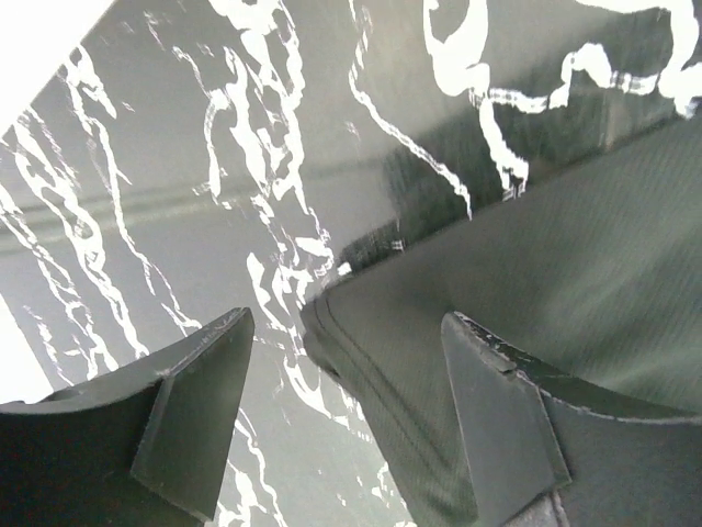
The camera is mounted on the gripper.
Which is the more distant of the spot at (278,112) and the spot at (171,179)? -> The more distant is the spot at (171,179).
Which is the more distant of the spot at (373,190) and the spot at (559,211)? -> The more distant is the spot at (373,190).
How far does the spot at (428,383) lie from the point of view of this shot? Report lengths in cm. -> Around 17.1 centimeters.
What's the z-distance of the spot at (364,315) from the camera? Report lengths in cm. -> It's roughly 17.5 centimeters from the lens.
What is the depth value of the spot at (409,291)? Report lengths in cm. -> The camera is 16.3 centimeters from the spot at (409,291).
distance the spot at (364,315) and the spot at (171,179)
Report lengths in cm. -> Around 11.0 centimeters.
